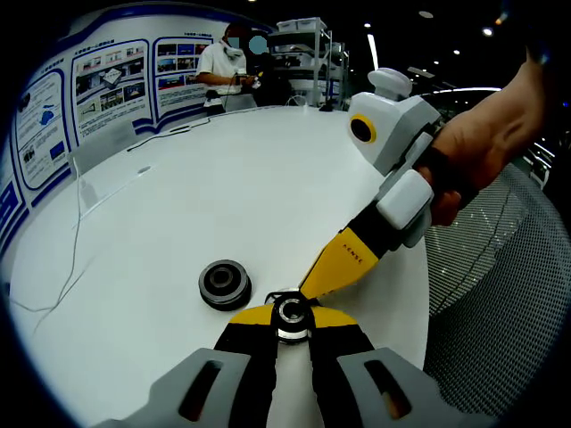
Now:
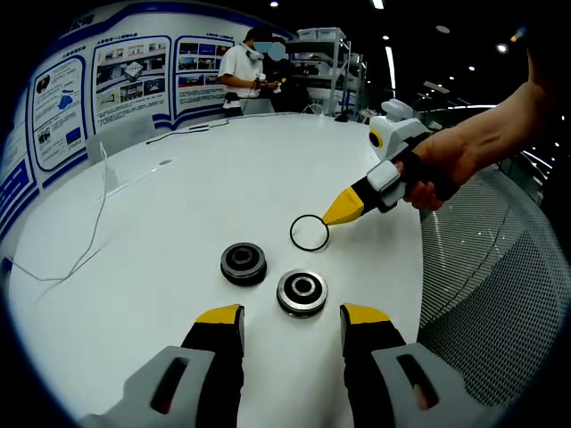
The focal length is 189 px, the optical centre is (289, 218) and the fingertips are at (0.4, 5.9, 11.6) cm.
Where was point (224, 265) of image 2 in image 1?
[203, 289]
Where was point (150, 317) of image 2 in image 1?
[137, 349]
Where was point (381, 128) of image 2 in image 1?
[372, 112]
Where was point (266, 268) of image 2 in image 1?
[250, 288]
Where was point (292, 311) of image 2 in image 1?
[281, 340]
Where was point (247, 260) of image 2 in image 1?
[227, 283]
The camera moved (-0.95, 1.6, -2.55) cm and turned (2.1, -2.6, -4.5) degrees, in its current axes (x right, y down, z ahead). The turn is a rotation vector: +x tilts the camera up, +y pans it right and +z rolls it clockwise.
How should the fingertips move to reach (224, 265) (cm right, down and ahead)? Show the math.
In image 1: (203, 289)
Lens distortion: too large to triangulate
Depth ≈ 16.1 cm
Right of the camera ≈ -5.9 cm
Down from the camera ≈ 4.2 cm
From the fingertips = (right, down, depth) − fingertips = (-5.9, 4.2, 16.1) − (0.4, 5.9, 11.6) = (-6.3, -1.7, 4.5) cm
Between the fingers? no
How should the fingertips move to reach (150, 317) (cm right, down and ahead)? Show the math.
In image 1: (137, 349)
Lens distortion: too large to triangulate
Depth ≈ 12.1 cm
Right of the camera ≈ -12.9 cm
Down from the camera ≈ 9.2 cm
From the fingertips = (right, down, depth) − fingertips = (-12.9, 9.2, 12.1) − (0.4, 5.9, 11.6) = (-13.3, 3.3, 0.5) cm
Between the fingers? no
